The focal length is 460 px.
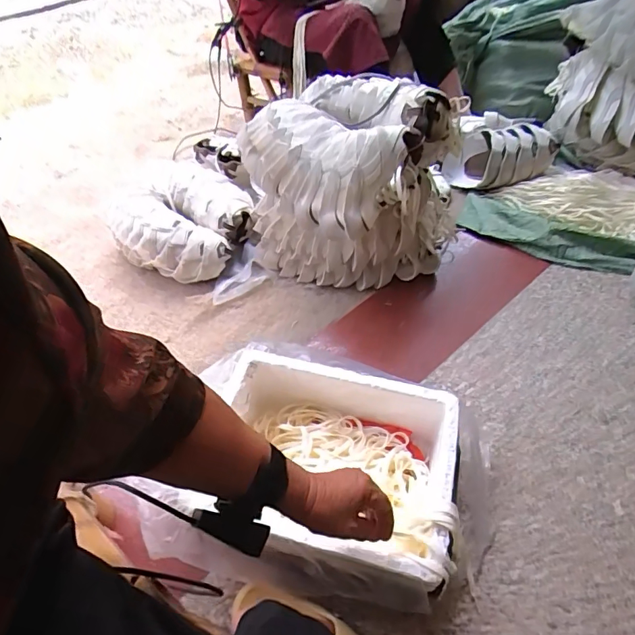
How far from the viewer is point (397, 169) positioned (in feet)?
2.653

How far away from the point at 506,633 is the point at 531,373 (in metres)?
0.432

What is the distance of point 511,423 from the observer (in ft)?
2.651

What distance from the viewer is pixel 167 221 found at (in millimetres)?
1116

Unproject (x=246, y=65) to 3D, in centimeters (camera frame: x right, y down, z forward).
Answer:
(-26.1, -92.9, 167.7)

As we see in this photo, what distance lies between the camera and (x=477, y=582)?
654mm

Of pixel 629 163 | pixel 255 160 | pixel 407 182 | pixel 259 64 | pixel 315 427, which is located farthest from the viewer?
pixel 259 64

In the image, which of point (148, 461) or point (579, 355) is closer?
point (148, 461)

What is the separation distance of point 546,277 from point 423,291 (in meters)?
0.274

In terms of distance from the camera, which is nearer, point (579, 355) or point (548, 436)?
point (548, 436)

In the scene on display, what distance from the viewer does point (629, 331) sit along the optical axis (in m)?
0.902

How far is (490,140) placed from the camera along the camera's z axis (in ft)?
3.928

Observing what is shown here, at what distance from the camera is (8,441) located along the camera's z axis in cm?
18.2

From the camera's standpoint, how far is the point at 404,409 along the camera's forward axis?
706 millimetres

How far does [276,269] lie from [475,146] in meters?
0.626

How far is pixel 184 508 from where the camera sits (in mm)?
581

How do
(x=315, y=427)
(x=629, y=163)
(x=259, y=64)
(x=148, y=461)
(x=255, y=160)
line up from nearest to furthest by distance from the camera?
1. (x=148, y=461)
2. (x=315, y=427)
3. (x=255, y=160)
4. (x=629, y=163)
5. (x=259, y=64)

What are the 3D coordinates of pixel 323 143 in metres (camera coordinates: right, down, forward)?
(0.012, -0.326, 0.852)

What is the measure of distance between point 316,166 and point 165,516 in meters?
0.621

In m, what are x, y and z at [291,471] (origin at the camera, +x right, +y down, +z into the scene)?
(-0.026, 0.151, 0.447)

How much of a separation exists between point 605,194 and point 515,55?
50.9 cm

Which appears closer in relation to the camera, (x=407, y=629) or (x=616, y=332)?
(x=407, y=629)

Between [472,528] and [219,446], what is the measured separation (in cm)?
48.0
